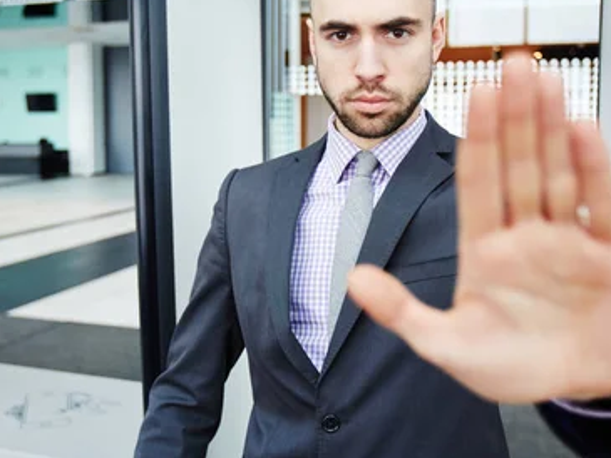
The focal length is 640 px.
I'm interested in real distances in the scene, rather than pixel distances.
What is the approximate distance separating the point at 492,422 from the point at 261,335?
17.2 inches

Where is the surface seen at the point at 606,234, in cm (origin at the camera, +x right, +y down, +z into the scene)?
(26, 0, 57)

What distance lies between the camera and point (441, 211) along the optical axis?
3.64ft

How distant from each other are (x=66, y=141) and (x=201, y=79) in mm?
22403

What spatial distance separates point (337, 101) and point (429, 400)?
1.76ft

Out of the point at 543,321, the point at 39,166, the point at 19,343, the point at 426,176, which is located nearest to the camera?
the point at 543,321

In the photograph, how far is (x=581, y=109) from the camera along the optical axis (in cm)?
216

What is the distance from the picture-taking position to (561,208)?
55cm

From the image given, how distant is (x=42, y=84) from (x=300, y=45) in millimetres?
15076

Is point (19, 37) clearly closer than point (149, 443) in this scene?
No

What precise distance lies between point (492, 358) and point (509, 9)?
10.6 metres

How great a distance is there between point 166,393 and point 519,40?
10326 millimetres

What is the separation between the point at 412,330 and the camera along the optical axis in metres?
0.61

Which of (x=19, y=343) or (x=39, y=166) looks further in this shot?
(x=39, y=166)

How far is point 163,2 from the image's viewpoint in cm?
156

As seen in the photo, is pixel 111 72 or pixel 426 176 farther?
pixel 111 72

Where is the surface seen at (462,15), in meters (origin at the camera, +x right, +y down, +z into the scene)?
(2.49, -3.38, 10.13)

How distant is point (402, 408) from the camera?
1.11m

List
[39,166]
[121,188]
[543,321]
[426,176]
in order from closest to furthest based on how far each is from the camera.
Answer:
[543,321]
[426,176]
[121,188]
[39,166]

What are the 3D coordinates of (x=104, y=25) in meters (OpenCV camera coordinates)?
(-5.68, -5.75, 17.61)

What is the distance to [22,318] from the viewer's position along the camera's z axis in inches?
226

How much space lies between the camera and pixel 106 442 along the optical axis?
2.19m

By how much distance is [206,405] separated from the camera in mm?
1321
